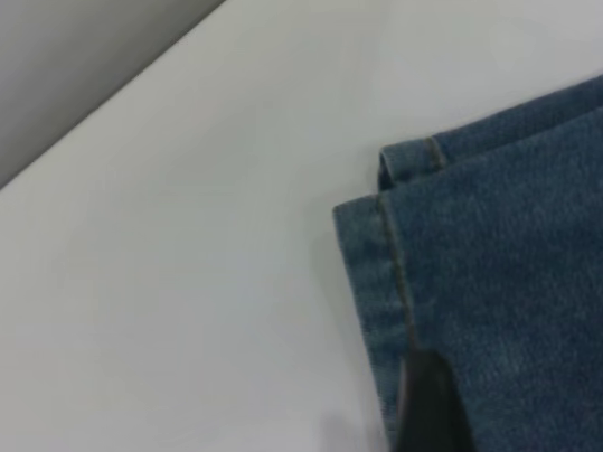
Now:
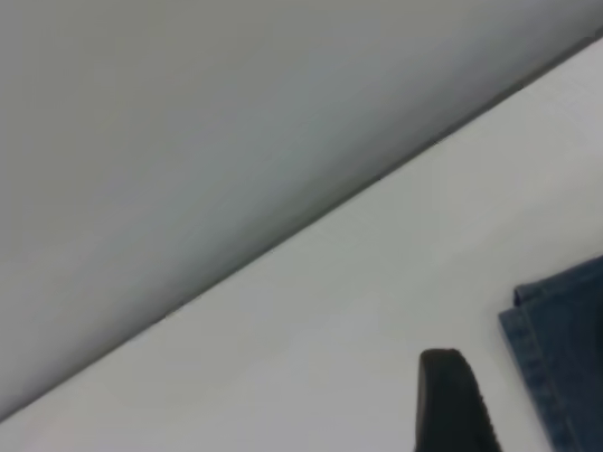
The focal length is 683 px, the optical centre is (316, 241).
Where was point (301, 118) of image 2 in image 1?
out of view
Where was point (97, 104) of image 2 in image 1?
out of view
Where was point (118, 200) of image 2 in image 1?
out of view
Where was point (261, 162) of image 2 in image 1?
out of view
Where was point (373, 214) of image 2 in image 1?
out of view
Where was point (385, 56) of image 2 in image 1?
out of view
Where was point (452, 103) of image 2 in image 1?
out of view
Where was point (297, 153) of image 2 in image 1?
out of view
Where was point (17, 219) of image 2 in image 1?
out of view
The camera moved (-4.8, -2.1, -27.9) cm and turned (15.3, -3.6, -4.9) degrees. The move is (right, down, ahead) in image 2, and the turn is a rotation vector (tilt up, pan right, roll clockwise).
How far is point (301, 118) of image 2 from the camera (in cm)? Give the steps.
Same point in image 1: out of view, so can't triangulate
Estimated depth ≈ 45.4 cm
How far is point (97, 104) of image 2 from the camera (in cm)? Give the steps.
Same point in image 1: out of view, so can't triangulate
Estimated depth ≈ 35.9 cm
